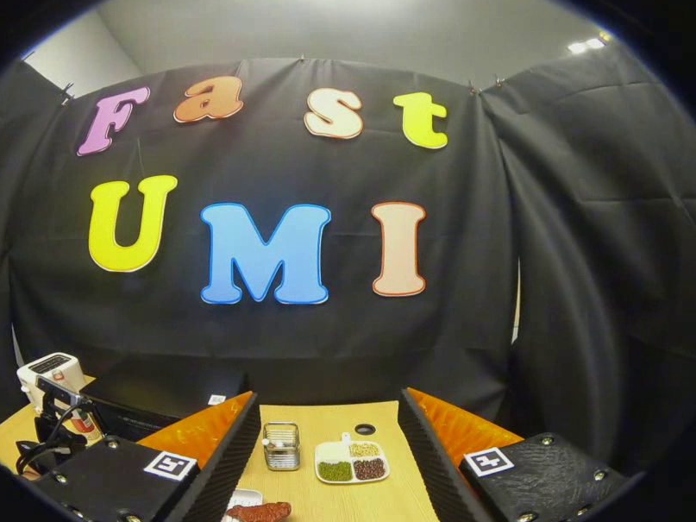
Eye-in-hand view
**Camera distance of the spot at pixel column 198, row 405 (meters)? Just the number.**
0.385

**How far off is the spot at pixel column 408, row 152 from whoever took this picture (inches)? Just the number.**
31.6

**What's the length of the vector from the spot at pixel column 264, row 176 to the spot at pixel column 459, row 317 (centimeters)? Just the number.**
74.1

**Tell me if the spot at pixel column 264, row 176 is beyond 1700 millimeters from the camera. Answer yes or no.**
No

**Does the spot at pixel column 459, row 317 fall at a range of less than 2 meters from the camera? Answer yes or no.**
Yes

